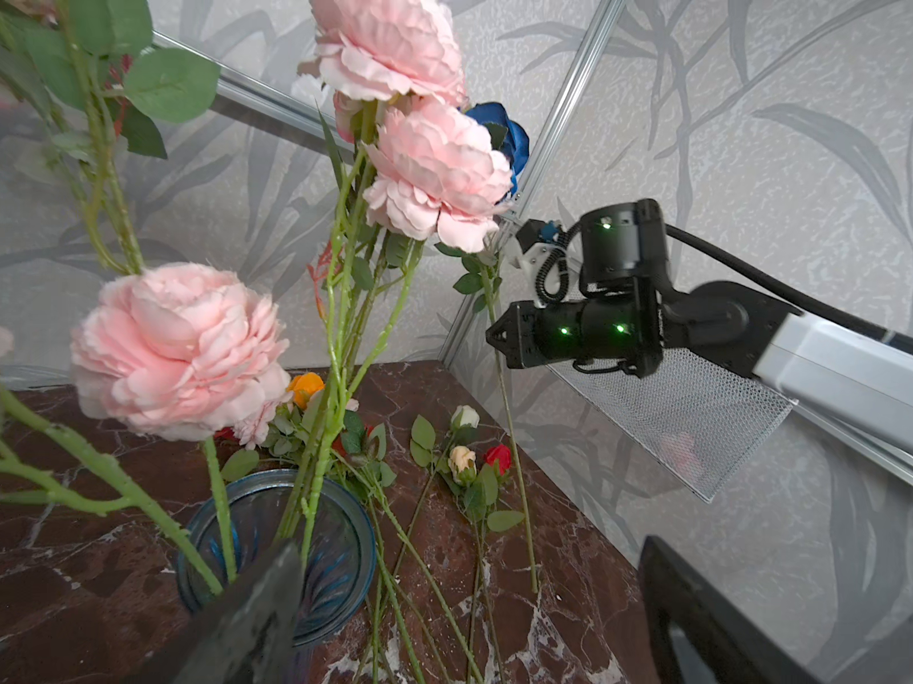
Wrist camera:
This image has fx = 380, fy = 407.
Given the pink flower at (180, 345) and the vase, the object more distant from the gripper's fingertips is the vase.
Camera depth of the frilly pink bloom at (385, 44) relative to the vase: closer.
The frilly pink bloom, compared to the pink flower, appears on the right side in the image.
In this shot, the vertical image direction of the frilly pink bloom with respect to the vase is up.
